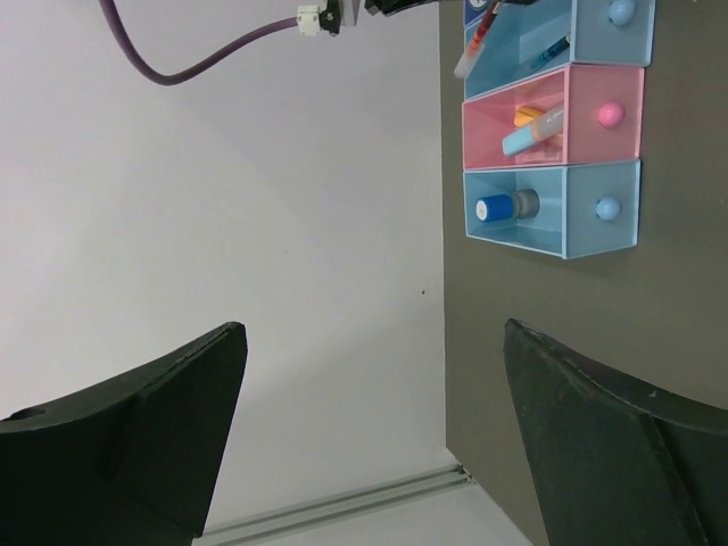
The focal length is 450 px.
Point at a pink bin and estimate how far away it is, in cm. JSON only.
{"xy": [589, 91], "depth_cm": 34.2}
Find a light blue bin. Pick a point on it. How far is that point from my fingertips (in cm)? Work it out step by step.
Where the fingertips would meet: at (372, 331), depth ~ 14.9 cm
Light blue bin: at (567, 230), depth ~ 35.5 cm
Forward = object depth - fingertip depth = 35.5 - 14.9 = 20.6 cm
Right of the fingertips ~ 15.7 cm
Down from the fingertips ~ -5.4 cm
Distance = sqrt(forward**2 + right**2 + down**2) = sqrt(20.6**2 + 15.7**2 + (-5.4)**2) = 26.5 cm
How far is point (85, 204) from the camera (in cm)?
56.3
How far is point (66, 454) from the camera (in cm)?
6.5
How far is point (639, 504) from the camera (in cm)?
7.2
